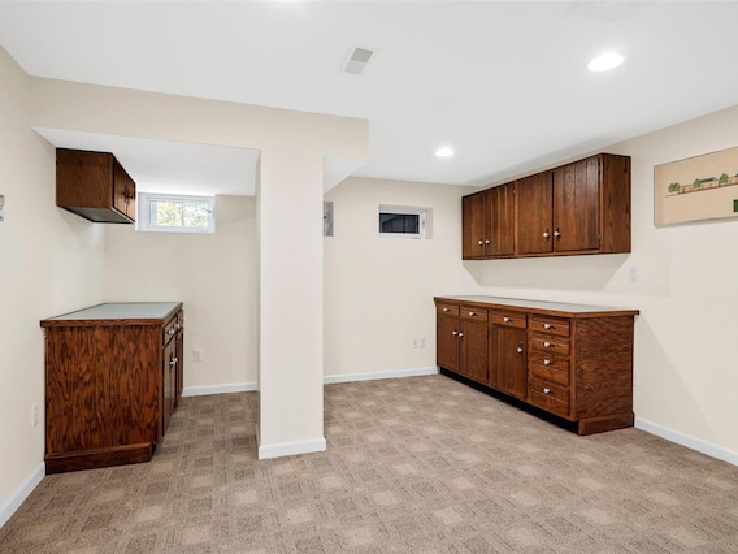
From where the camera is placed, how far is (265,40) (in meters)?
2.00

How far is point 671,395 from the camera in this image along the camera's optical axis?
3071 mm

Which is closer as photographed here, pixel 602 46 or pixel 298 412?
pixel 602 46

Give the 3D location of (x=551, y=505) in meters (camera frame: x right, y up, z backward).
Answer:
(0.98, -1.22, -2.21)

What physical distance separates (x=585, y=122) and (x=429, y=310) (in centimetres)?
271

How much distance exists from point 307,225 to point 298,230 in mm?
73

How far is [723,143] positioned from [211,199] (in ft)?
14.4

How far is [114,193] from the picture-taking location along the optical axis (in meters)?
2.98

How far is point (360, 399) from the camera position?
4048 mm

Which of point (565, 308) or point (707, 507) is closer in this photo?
point (707, 507)

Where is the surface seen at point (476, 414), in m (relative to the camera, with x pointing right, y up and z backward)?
(0.94, -1.21, -3.63)

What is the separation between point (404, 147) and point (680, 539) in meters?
3.15

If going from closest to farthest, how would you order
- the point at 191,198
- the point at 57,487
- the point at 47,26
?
the point at 47,26 < the point at 57,487 < the point at 191,198

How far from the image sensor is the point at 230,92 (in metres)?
2.58

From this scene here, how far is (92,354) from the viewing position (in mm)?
2616

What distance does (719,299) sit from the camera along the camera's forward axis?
2.77 m

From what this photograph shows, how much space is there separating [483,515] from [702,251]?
236cm

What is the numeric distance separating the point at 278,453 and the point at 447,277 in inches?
122

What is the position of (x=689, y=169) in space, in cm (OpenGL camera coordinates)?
(229, 76, -293)

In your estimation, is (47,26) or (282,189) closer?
(47,26)

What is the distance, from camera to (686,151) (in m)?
2.96

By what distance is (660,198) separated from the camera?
312 centimetres

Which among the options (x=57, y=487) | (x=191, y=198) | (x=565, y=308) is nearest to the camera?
(x=57, y=487)
